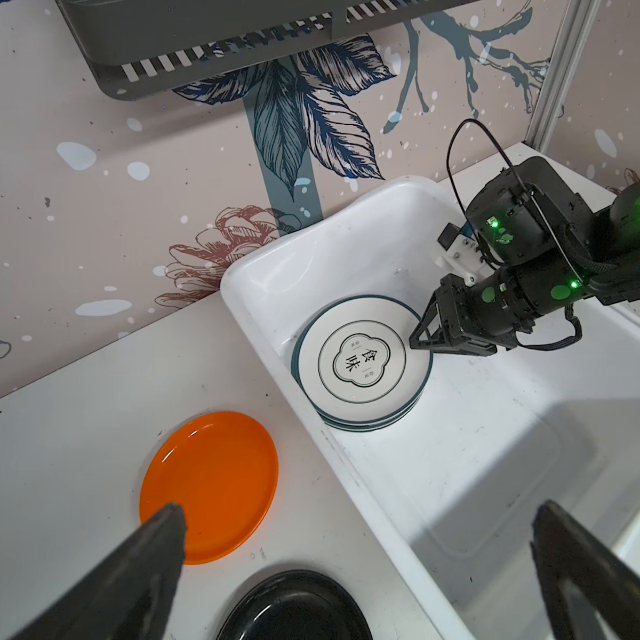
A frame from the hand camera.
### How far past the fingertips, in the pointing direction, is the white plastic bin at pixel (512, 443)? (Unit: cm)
approximately 25.8 centimetres

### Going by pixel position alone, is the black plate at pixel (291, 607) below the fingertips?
yes

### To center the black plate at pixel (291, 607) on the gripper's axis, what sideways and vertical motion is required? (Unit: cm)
6.1 centimetres left; 30.1 centimetres down

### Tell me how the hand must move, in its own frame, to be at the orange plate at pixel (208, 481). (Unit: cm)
16.7 centimetres left; 26.1 centimetres down; 22.9 centimetres forward

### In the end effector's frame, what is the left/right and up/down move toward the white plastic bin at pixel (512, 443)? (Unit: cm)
19.1 centimetres right; 23.8 centimetres down

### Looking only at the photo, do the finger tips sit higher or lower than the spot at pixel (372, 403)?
lower

